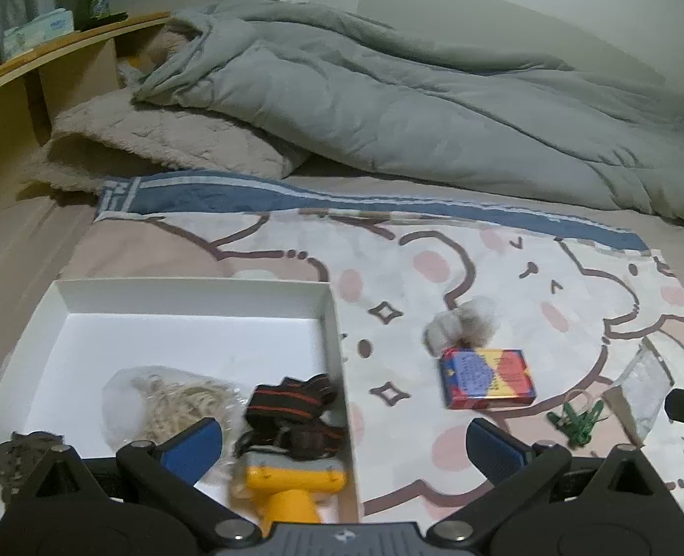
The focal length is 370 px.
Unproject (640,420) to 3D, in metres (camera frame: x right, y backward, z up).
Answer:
(0.333, -0.289, -0.141)

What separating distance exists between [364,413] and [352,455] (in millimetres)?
77

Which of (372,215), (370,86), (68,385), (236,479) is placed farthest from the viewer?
(370,86)

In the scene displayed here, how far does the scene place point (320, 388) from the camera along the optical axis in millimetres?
302

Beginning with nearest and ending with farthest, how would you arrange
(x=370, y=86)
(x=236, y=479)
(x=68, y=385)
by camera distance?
(x=236, y=479) → (x=68, y=385) → (x=370, y=86)

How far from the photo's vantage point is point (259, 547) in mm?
49

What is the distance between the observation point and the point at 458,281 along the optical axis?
43.7 cm

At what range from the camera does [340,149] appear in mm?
618

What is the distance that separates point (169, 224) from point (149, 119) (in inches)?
7.66

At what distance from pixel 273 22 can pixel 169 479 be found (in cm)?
87.8

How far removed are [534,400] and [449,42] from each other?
88.5 centimetres

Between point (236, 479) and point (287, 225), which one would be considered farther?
point (287, 225)

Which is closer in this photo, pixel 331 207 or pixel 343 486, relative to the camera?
pixel 343 486

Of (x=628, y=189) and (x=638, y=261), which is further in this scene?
(x=628, y=189)

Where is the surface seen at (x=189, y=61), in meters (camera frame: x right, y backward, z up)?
(-0.229, -0.466, 0.341)

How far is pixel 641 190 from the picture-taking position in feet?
2.167

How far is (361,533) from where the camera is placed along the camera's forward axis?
0.054 metres

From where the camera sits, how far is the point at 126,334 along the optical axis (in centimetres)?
34.9

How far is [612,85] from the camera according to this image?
798mm

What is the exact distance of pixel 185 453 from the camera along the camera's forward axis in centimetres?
10.2

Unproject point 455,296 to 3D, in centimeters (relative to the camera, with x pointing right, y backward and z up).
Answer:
(13.4, -42.4, -1.9)

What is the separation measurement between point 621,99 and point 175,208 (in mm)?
1195

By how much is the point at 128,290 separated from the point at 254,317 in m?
0.143
